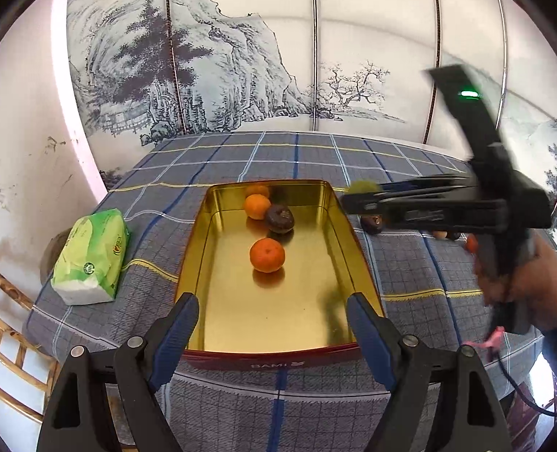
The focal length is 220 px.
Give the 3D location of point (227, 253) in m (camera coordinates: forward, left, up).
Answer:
(0.277, 0.064, -0.034)

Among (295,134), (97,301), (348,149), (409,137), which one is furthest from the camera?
(409,137)

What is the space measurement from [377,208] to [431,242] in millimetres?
204

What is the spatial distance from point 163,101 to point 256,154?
488 mm

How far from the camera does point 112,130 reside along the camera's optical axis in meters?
0.676

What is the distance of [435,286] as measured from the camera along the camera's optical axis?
225 mm

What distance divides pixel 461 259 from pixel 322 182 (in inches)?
9.95

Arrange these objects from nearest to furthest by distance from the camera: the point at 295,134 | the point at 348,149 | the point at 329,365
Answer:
1. the point at 329,365
2. the point at 348,149
3. the point at 295,134

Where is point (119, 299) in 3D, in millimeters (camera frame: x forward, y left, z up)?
(191, 174, -79)

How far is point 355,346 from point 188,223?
0.282 metres

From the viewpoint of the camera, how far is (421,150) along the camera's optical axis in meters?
0.610

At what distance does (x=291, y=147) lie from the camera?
0.549 m

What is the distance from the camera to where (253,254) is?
24.0 centimetres

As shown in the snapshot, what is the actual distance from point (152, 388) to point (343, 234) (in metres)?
0.248

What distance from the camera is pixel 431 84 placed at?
1.967ft

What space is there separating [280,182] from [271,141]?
0.322 meters

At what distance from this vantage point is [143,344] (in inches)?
2.53

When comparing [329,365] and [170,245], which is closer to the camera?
[329,365]

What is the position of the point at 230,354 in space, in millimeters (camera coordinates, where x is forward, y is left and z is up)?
(139, 34, -92)

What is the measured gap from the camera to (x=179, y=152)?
572 millimetres

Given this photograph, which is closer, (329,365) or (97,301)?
(329,365)

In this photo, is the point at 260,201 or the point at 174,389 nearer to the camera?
the point at 174,389

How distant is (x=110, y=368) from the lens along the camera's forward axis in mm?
51
